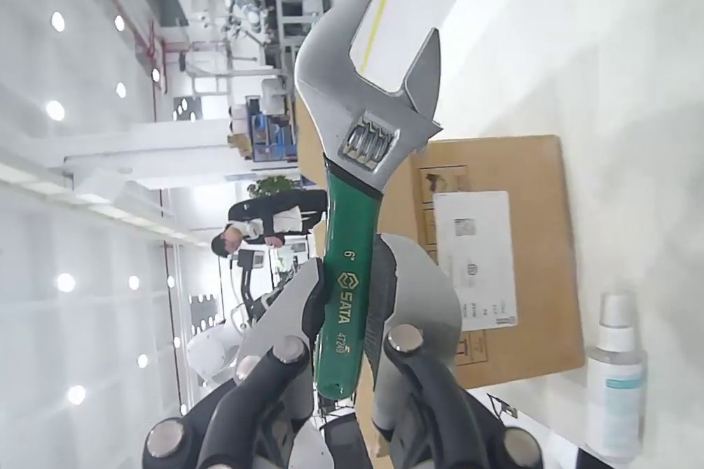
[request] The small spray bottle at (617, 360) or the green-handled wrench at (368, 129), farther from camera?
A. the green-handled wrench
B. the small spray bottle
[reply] B
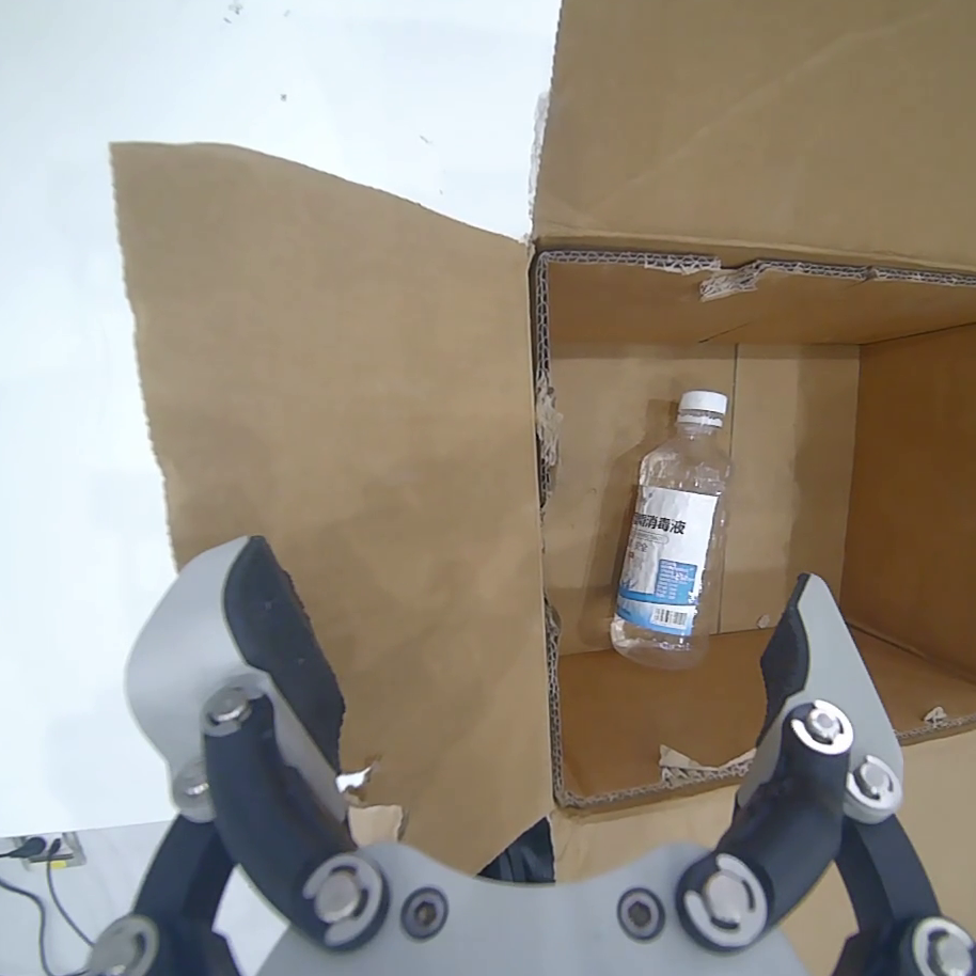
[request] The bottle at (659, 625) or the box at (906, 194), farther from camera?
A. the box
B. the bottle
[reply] B
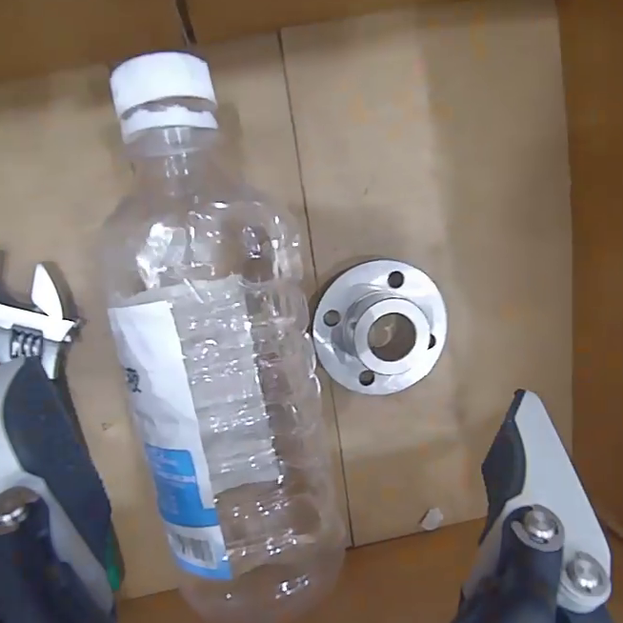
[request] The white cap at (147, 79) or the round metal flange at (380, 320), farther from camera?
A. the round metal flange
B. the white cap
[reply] A
